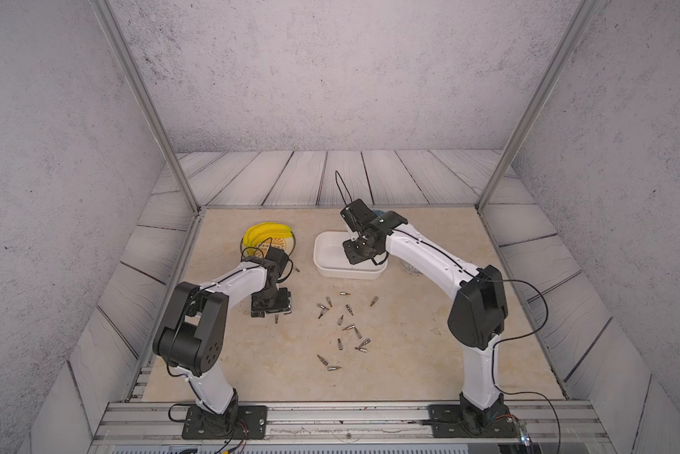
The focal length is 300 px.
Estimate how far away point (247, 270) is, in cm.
64.0
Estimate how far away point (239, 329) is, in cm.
90.8
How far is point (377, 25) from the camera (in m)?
0.79
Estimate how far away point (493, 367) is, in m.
0.59
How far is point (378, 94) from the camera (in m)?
0.93
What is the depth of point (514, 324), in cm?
90.8
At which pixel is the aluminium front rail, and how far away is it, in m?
(287, 421), 0.757 m
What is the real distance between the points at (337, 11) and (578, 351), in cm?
109.5
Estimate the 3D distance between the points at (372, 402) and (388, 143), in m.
0.80
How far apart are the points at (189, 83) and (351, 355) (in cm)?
92.2
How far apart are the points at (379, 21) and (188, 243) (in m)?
0.96
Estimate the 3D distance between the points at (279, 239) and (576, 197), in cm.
90.0
